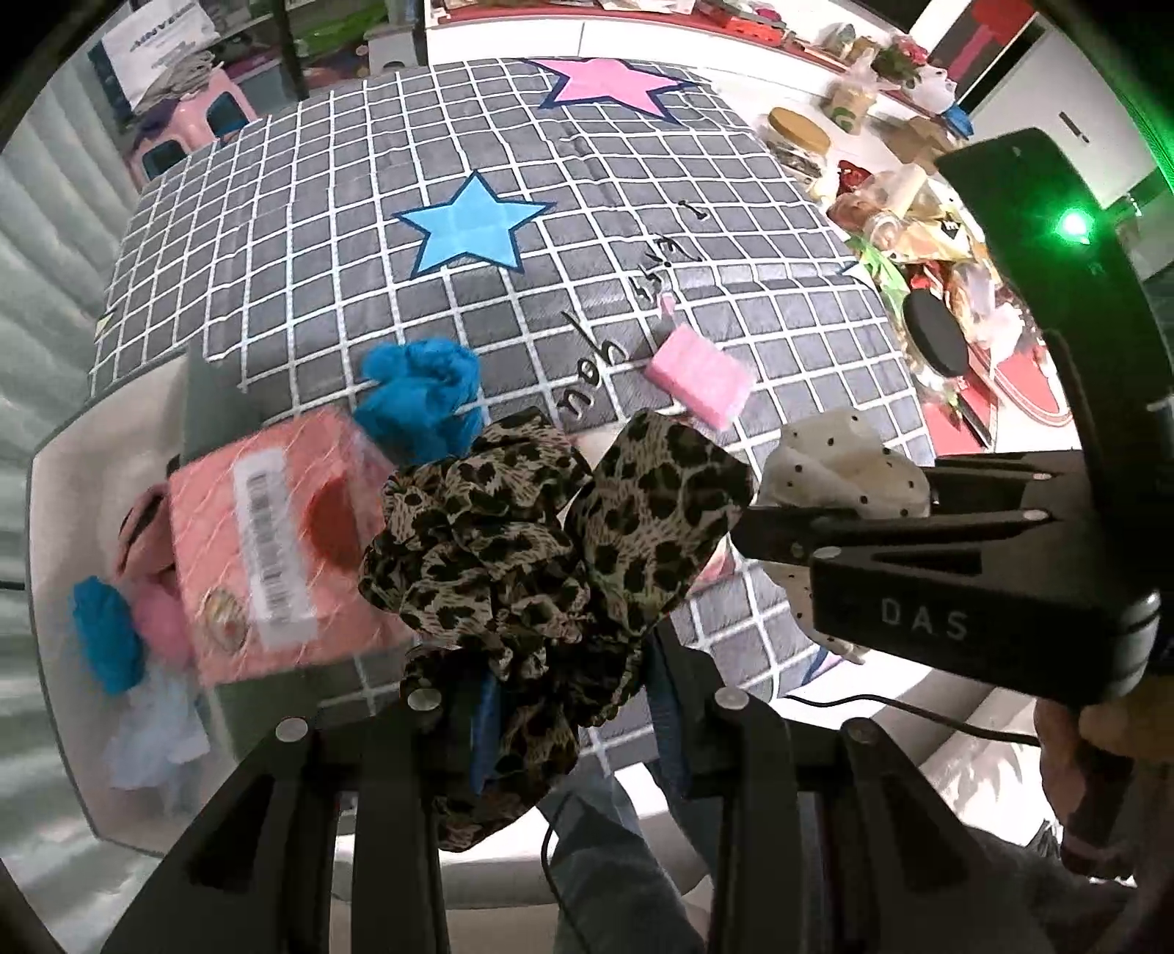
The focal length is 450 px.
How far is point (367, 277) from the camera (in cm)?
29.1
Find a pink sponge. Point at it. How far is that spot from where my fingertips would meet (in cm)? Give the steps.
Where the fingertips would meet: pixel (574, 618), depth ≈ 13.1 cm
Pink sponge: pixel (698, 375), depth ≈ 28.5 cm
Ahead = object depth - fingertip depth = 28.5 - 13.1 = 15.4 cm
Right of the fingertips ≈ 8.2 cm
Down from the fingertips ≈ -11.9 cm
Total distance = sqrt(ahead^2 + right^2 + down^2) = sqrt(15.4^2 + 8.2^2 + (-11.9)^2) = 21.1 cm
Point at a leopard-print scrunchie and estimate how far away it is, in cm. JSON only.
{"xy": [544, 536], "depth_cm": 9.2}
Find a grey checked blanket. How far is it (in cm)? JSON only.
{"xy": [514, 133], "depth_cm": 33.8}
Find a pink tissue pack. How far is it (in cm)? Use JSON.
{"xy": [272, 558], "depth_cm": 11.4}
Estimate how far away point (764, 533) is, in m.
0.138
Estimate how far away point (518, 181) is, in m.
0.326
